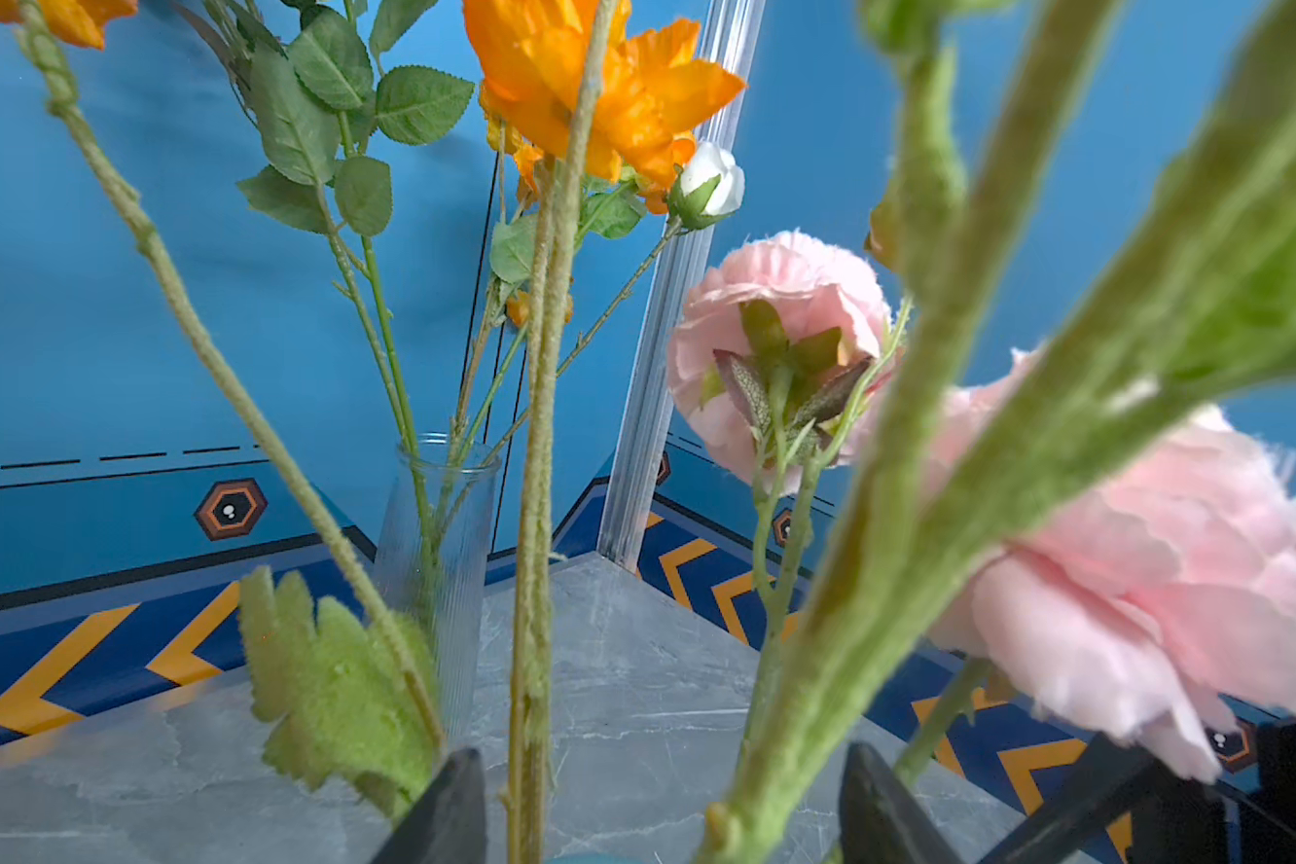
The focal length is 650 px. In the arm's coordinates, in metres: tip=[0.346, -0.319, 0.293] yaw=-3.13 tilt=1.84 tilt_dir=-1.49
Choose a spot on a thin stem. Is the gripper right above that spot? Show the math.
Thin stem: at (43, 49)
Going straight down, the gripper lands: below the image
Error right in the image ≈ -0.164 m
Error up in the image ≈ 0.079 m
Image right, in the arm's axes = (cos(yaw), sin(yaw)) = (cos(-3.13), sin(-3.13)) = (-1.000, -0.012)
Image up, in the arm's axes = (-sin(yaw), cos(yaw)) = (0.012, -1.000)
Move = error right × image right + error up × image up = -0.164 × (-1.000, -0.012) + 0.079 × (0.012, -1.000) = (0.165, -0.077) m
Target = tip + move = (0.346, -0.319) + (0.165, -0.077) = (0.511, -0.396) m
Length of the move = √(0.165² + (-0.077)²) = 0.182 m
Lined up (within 0.02 m)? 0.182 ≥ 0.02, so no
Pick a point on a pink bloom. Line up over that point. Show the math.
Pink bloom: at (796, 271)
Going straight down, the gripper lands: below the image
Error right in the image ≈ 0.023 m
Error up in the image ≈ 0.115 m
Image right, in the arm's axes = (cos(yaw), sin(yaw)) = (cos(-3.13), sin(-3.13)) = (-1.000, -0.012)
Image up, in the arm's axes = (-sin(yaw), cos(yaw)) = (0.012, -1.000)
Move = error right × image right + error up × image up = 0.023 × (-1.000, -0.012) + 0.115 × (0.012, -1.000) = (-0.022, -0.115) m
Target = tip + move = (0.346, -0.319) + (-0.022, -0.115) = (0.324, -0.434) m
Length of the move = √((-0.022)² + (-0.115)²) = 0.117 m
Lined up before moving (within 0.02 m)? 0.117 ≥ 0.02, so no
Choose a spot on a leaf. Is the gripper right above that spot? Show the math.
Leaf: at (419, 93)
Going straight down, the gripper lands: below the image
Error right in the image ≈ -0.148 m
Error up in the image ≈ 0.256 m
Image right, in the arm's axes = (cos(yaw), sin(yaw)) = (cos(-3.13), sin(-3.13)) = (-1.000, -0.012)
Image up, in the arm's axes = (-sin(yaw), cos(yaw)) = (0.012, -1.000)
Move = error right × image right + error up × image up = -0.148 × (-1.000, -0.012) + 0.256 × (0.012, -1.000) = (0.151, -0.254) m
Target = tip + move = (0.346, -0.319) + (0.151, -0.254) = (0.497, -0.573) m
Length of the move = √(0.151² + (-0.254)²) = 0.295 m
Lined up (within 0.02 m)? 0.295 ≥ 0.02, so no
